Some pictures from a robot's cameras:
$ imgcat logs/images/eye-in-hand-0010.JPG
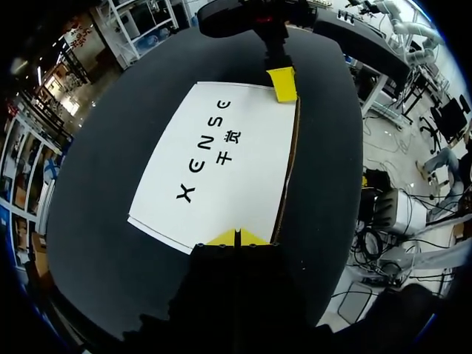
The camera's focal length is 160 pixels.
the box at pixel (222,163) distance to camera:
13.7 cm
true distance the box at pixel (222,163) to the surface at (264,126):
5.4 cm
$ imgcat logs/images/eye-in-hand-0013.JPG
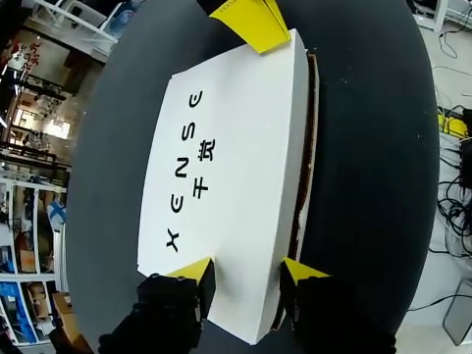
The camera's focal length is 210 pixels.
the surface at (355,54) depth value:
13.9 cm
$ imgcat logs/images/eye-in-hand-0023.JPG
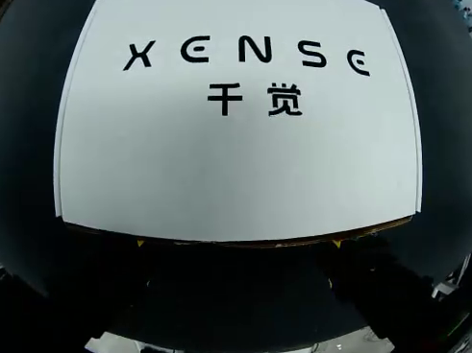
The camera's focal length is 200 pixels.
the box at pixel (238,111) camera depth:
7.1 cm
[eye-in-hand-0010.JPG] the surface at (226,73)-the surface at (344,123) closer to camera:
The surface at (344,123)
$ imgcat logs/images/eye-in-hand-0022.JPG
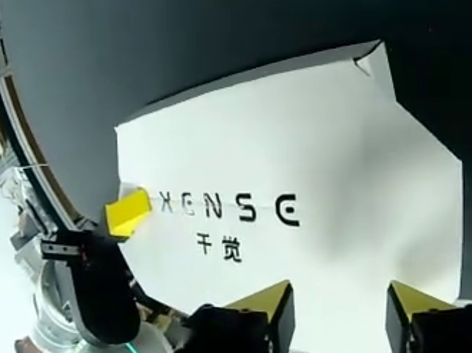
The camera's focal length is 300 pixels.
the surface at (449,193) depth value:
11.1 cm
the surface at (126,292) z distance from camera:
29.6 cm
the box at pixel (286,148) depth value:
13.2 cm
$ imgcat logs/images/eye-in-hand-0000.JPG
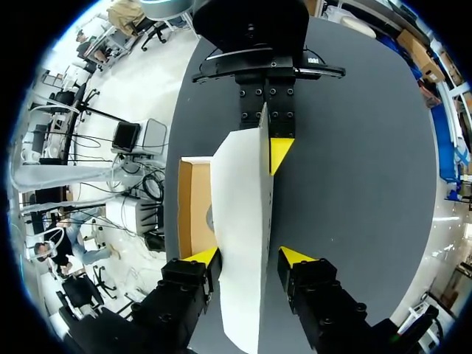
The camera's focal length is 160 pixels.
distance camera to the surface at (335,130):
22.9 cm
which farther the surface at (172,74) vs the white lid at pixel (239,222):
The surface at (172,74)
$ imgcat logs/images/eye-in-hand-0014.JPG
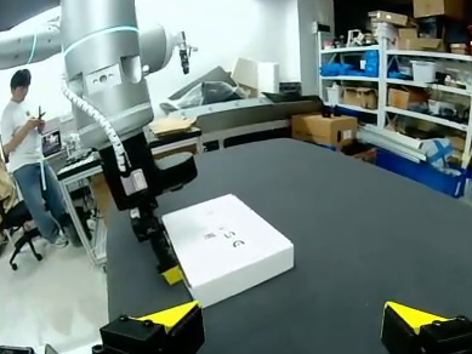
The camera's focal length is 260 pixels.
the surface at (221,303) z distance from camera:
29.4 cm
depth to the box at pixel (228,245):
34.0 cm
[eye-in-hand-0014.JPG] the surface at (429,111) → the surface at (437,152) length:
62.8 cm
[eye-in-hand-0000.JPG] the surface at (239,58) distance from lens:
9.2 cm
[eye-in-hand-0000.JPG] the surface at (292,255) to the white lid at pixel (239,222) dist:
4.4 cm
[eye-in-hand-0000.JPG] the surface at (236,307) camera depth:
10.9 cm
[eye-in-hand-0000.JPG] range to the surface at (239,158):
11.0 cm
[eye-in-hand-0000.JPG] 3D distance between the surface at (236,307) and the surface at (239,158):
12.9 cm
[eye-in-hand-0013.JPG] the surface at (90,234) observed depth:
32.4 cm
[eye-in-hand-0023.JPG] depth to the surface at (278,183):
7.3 cm
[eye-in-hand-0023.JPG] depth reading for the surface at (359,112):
7.3 cm
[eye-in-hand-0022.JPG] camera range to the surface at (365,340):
12.4 cm
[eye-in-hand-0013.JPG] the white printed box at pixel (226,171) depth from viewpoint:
11.5 cm
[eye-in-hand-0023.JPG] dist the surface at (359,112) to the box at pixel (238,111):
5.3 cm
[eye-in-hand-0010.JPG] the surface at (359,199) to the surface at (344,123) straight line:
11.2 cm
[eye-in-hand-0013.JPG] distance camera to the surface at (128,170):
26.6 cm
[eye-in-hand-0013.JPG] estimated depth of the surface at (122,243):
25.5 cm
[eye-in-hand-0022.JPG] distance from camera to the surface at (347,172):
11.7 cm
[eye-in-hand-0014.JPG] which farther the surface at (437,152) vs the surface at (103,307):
The surface at (437,152)
